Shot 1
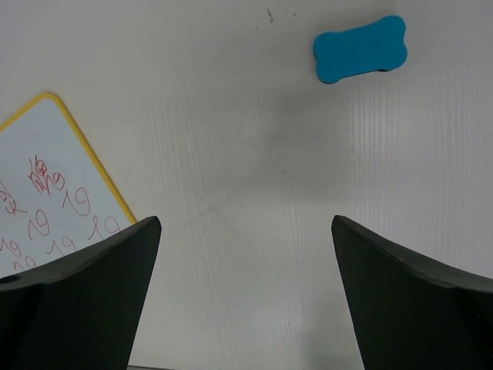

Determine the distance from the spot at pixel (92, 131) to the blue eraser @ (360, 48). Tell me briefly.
About 28.7 centimeters apart.
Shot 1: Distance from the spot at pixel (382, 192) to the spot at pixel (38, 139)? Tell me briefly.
Around 38.9 centimeters, point to point.
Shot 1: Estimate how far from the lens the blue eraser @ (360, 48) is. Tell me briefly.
Roughly 24.5 centimeters from the viewpoint.
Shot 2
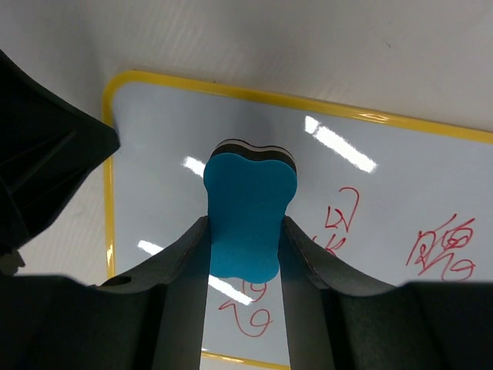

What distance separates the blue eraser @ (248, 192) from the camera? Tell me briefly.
Roughly 13.9 centimeters.
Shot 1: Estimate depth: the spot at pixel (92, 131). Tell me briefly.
It's roughly 33.6 centimeters from the lens.
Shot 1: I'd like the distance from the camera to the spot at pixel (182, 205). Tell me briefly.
Around 33.8 centimeters.
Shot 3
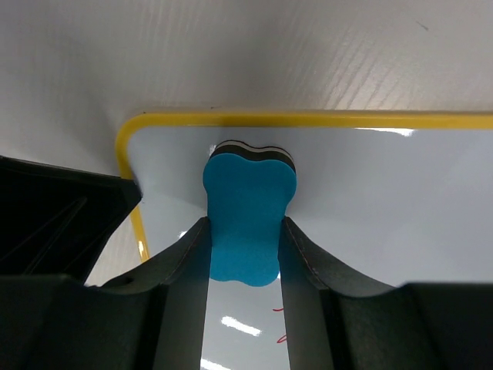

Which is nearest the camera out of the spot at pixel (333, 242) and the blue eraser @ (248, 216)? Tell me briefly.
I'd say the blue eraser @ (248, 216).
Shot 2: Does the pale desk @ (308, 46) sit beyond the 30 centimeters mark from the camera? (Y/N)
N.
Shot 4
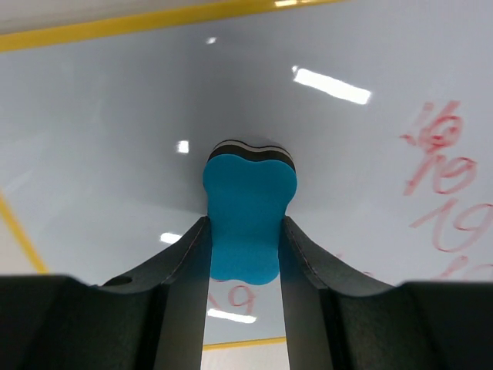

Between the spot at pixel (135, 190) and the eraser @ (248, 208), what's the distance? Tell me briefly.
roughly 6.2 centimeters
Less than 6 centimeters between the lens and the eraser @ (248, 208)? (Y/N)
N.
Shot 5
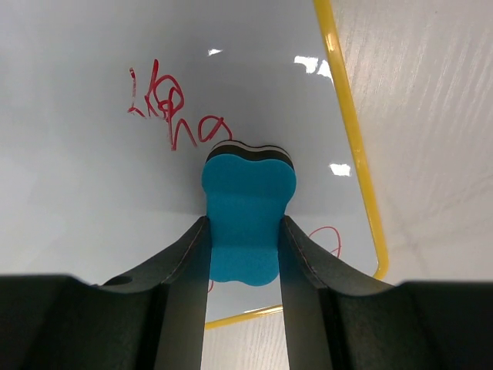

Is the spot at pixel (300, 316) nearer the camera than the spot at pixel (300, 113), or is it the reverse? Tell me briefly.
The spot at pixel (300, 316) is the nearer one.
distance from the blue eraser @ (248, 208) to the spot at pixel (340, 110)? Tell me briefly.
Straight line: 6.2 centimeters.
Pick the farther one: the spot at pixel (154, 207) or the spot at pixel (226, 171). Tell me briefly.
The spot at pixel (154, 207), I'd say.
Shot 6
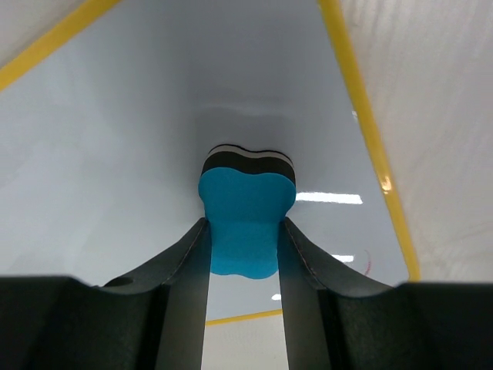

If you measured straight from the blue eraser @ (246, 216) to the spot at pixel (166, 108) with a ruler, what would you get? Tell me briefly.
Roughly 6.0 centimeters.
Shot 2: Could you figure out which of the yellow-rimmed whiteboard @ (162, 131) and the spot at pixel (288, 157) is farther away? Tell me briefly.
The yellow-rimmed whiteboard @ (162, 131), by depth.
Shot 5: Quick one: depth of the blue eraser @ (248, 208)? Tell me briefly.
Its depth is about 14.3 centimeters.
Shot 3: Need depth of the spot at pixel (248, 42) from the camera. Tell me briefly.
About 12.6 centimeters from the camera.
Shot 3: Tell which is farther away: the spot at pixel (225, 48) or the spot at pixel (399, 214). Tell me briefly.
The spot at pixel (399, 214).
